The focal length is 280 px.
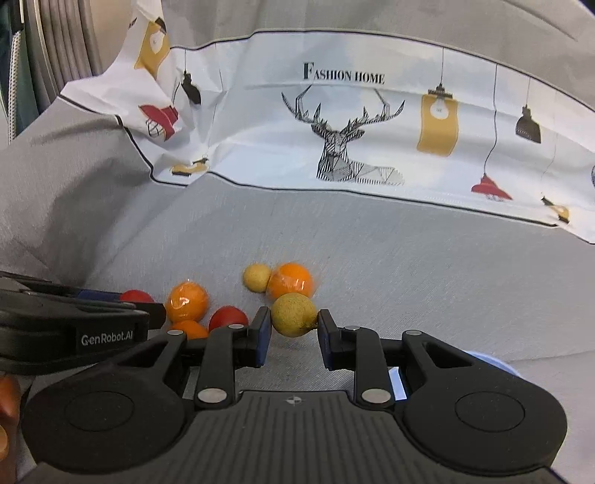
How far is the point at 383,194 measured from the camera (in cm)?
34.1

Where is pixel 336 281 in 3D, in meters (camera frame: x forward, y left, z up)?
(0.261, -0.038, -0.030)

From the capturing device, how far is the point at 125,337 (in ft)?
0.320

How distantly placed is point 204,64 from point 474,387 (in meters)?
0.503

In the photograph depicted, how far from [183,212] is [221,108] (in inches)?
8.57

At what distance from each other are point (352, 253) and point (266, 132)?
262 mm

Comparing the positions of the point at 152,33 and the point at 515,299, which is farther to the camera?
the point at 152,33

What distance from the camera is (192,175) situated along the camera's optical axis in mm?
374

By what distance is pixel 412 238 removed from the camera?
0.291 meters

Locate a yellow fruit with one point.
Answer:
[292, 315]

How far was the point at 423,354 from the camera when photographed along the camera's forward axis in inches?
2.97

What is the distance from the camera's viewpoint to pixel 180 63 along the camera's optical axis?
350 millimetres

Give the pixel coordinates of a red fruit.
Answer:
[228, 317]

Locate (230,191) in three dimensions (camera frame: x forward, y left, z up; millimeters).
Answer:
(348, 85, 75)

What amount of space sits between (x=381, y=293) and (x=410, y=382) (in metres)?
0.182

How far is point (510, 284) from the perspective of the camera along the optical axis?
0.793 feet

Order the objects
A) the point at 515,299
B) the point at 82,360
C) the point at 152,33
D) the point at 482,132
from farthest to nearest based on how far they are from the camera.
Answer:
the point at 482,132 → the point at 152,33 → the point at 515,299 → the point at 82,360

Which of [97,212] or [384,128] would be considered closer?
[97,212]

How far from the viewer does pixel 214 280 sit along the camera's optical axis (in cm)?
26.3
